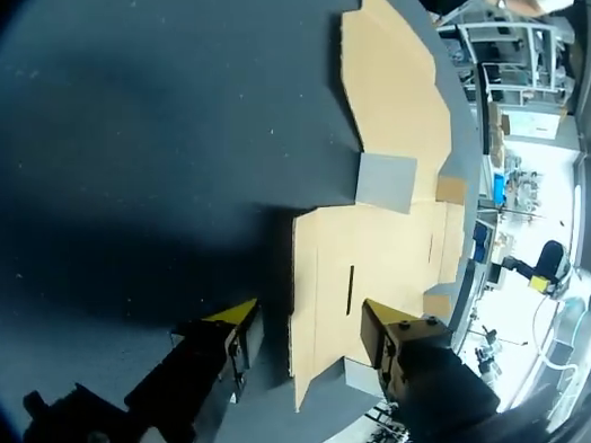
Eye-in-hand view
Query: Give the range difference of point (510, 167) relative to point (261, 49). In millimeters, please. A rough figure will do.
Result: 2865 millimetres.
Query: So how far away from us is point (113, 246) in this picture? In millimeters, please. A rough figure will do.
Result: 76 millimetres.
Query: Checking: how far is point (248, 202) from my camera right now? In millimeters, please. A rough figure will do.
Result: 115 millimetres.
Query: Tell me how far into the scene point (209, 286) sits, measured from the camera. In millimeters, please. A rough figure will do.
Result: 107 millimetres.
Query: i need the depth for point (335, 150)
In millimeters, please. A rough figure will do.
Result: 148 millimetres.
Query: Point (258, 223) is how far from the camera? In millimeters, please. A rough figure will do.
Result: 120 millimetres.
Query: What is the distance between point (510, 167) and point (209, 286), measured point to point? In millimeters, please. A rough figure will do.
Result: 5034 millimetres.
